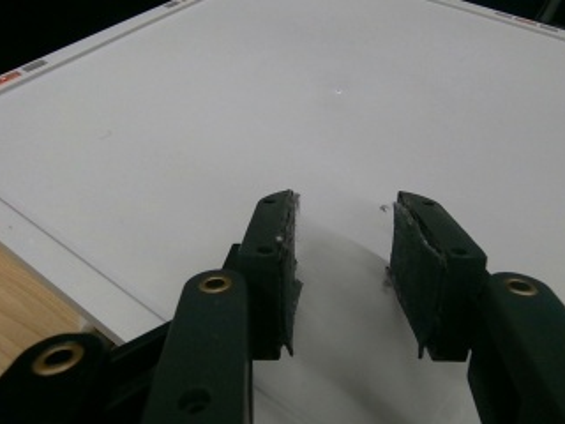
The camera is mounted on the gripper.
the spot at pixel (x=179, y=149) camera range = 145 mm
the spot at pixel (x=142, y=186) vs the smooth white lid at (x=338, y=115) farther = The smooth white lid at (x=338, y=115)
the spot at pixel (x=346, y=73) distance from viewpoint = 180 mm
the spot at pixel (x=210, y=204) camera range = 129 mm
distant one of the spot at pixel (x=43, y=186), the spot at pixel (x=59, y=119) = The spot at pixel (x=59, y=119)
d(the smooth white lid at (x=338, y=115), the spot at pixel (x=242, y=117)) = 39 mm
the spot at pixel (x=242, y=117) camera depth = 158 mm
